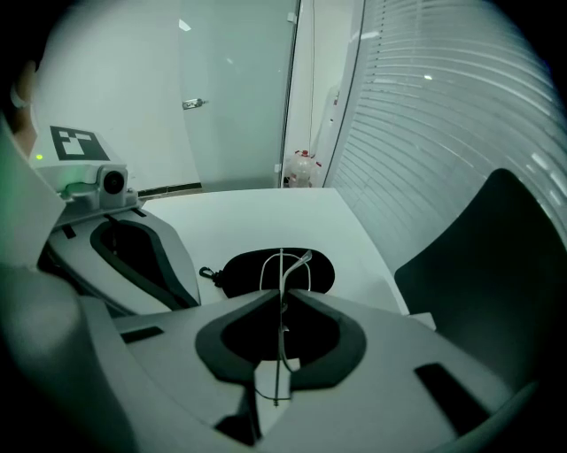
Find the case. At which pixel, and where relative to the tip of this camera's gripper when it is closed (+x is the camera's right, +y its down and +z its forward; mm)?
[244,270], offset (-54, 12, 80)

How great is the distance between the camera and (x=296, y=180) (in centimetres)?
151.0

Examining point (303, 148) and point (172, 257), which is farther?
point (303, 148)

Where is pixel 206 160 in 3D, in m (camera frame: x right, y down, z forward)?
(-0.744, -0.623, 1.088)

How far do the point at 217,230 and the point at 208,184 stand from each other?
4.221 ft

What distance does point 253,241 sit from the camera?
252mm

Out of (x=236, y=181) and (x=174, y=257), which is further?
(x=236, y=181)

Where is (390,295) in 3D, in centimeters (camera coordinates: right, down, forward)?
(19.2, 12.8, 19.1)

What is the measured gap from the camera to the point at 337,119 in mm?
312

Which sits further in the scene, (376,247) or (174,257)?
(376,247)

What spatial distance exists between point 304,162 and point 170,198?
132.8 centimetres

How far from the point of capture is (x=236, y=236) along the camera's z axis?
0.26m

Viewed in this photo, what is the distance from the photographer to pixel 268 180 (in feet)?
4.51

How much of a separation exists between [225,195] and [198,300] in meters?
0.31

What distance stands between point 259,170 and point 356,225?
120.4 cm

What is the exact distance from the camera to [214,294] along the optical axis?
0.18 metres

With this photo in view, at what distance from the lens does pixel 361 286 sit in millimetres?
206

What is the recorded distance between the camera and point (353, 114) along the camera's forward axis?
260 millimetres
